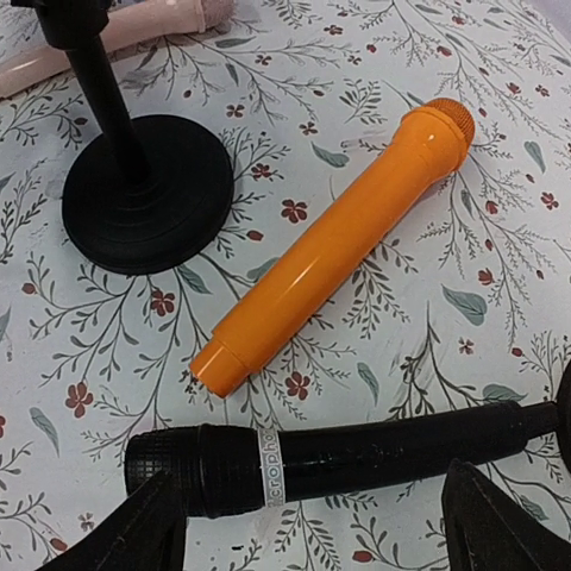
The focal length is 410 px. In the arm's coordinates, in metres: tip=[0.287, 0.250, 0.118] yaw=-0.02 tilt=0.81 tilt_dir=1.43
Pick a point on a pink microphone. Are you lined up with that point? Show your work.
Pink microphone: at (138, 23)
Where the gripper would land if lowered straight down: (294, 465)
Offset right in the picture ≈ -0.124 m
Offset up in the picture ≈ 0.308 m
Picture right, in the arm's axes = (cos(yaw), sin(yaw)) = (cos(-0.02), sin(-0.02)) = (1.000, -0.020)
Picture up, in the arm's axes = (-sin(yaw), cos(yaw)) = (0.020, 1.000)
Move = offset right * picture right + offset up * picture up = -0.124 * (1.000, -0.020) + 0.308 * (0.020, 1.000) = (-0.118, 0.310) m
Goal = tip + move = (0.287, 0.250) + (-0.118, 0.310) = (0.169, 0.560) m
Length of the move = sqrt((-0.118)^2 + 0.310^2) = 0.332 m
Lined up (within 0.02 m)? 0.332 >= 0.02, so no
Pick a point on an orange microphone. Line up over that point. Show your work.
Orange microphone: at (432, 139)
Where the gripper would land if lowered straight down: (294, 465)
Offset right in the picture ≈ 0.084 m
Offset up in the picture ≈ 0.172 m
Picture right, in the arm's axes = (cos(yaw), sin(yaw)) = (cos(-0.02), sin(-0.02)) = (1.000, -0.020)
Picture up, in the arm's axes = (-sin(yaw), cos(yaw)) = (0.020, 1.000)
Move = offset right * picture right + offset up * picture up = 0.084 * (1.000, -0.020) + 0.172 * (0.020, 1.000) = (0.087, 0.170) m
Goal = tip + move = (0.287, 0.250) + (0.087, 0.170) = (0.374, 0.420) m
Length of the move = sqrt(0.087^2 + 0.170^2) = 0.191 m
Already lined up (within 0.02 m)? 0.191 >= 0.02, so no
